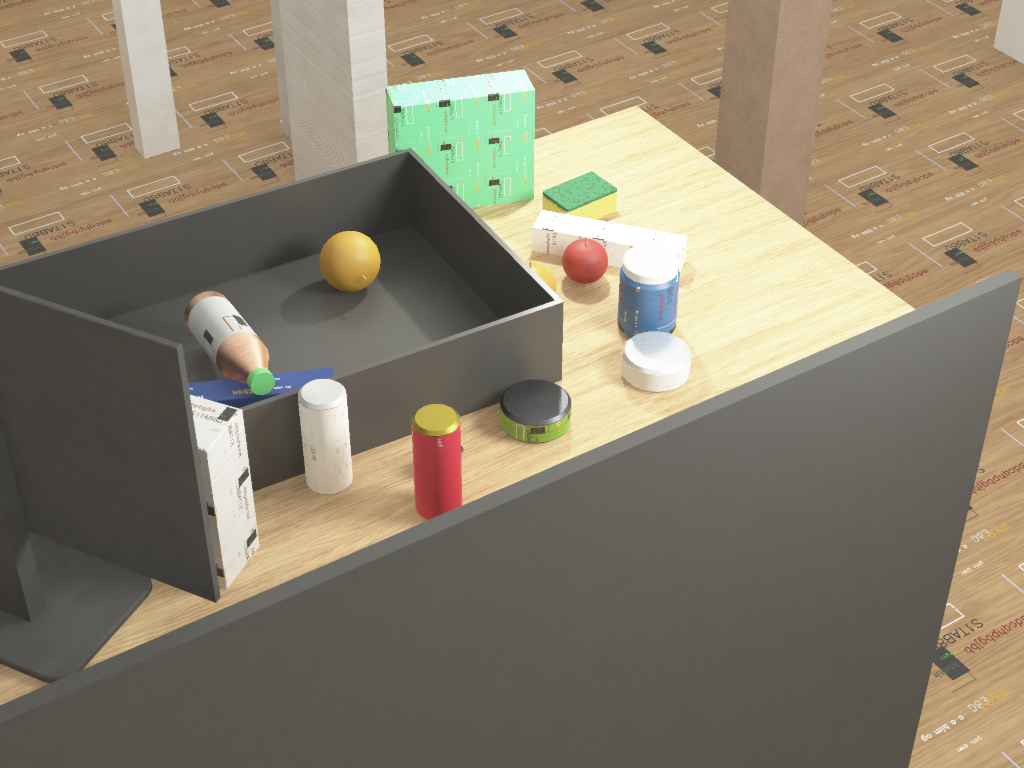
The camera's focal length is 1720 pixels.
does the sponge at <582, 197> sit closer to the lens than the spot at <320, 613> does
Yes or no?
no
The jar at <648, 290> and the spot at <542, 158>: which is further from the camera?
spot at <542, 158>
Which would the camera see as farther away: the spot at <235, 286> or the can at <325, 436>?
spot at <235, 286>
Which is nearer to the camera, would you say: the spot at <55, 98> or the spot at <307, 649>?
spot at <307, 649>
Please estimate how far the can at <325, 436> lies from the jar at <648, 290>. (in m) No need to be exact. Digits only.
0.5
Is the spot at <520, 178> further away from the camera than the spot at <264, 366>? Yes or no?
yes
